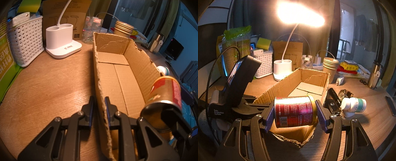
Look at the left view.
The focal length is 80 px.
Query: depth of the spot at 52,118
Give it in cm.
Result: 9cm
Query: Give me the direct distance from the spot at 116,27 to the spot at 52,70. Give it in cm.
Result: 26cm
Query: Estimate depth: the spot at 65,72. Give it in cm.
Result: 16cm
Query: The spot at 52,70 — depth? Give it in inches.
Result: 6in
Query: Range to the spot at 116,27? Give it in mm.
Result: 225mm
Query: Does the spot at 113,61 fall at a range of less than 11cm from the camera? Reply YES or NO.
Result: NO
